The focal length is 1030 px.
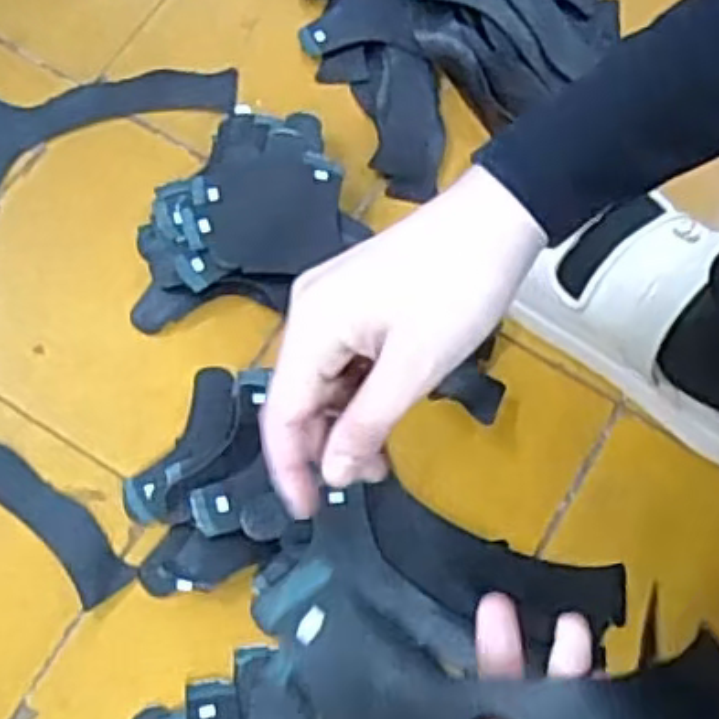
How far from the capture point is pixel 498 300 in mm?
372

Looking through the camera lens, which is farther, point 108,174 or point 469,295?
point 108,174

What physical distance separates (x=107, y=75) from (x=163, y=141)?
6.3 cm

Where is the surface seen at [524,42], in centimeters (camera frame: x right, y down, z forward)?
(10.8, -20.9, 68.6)

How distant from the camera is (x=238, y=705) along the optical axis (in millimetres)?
555

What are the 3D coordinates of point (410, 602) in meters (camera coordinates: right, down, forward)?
(0.028, 0.135, 0.576)

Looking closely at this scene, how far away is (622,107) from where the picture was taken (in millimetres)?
380

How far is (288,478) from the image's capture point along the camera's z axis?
0.383 metres

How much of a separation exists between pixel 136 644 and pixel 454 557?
18.5 centimetres

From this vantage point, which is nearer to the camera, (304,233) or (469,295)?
(469,295)

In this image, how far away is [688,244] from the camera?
57.1 cm

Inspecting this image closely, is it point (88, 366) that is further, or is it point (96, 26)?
point (96, 26)

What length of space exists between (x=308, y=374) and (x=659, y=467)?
1.085 feet

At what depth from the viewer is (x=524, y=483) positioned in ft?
2.032

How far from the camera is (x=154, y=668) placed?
569 millimetres

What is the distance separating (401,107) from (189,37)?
0.499 ft

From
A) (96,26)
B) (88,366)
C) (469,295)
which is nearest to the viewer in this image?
(469,295)

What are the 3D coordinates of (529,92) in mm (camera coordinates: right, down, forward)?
(110, -174, 677)

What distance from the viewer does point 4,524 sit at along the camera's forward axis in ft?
1.915

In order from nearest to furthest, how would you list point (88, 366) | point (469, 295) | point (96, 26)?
point (469, 295)
point (88, 366)
point (96, 26)

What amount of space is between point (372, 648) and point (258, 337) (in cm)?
31.0

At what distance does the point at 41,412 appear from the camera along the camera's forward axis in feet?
1.992

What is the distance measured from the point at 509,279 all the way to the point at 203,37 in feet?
1.332
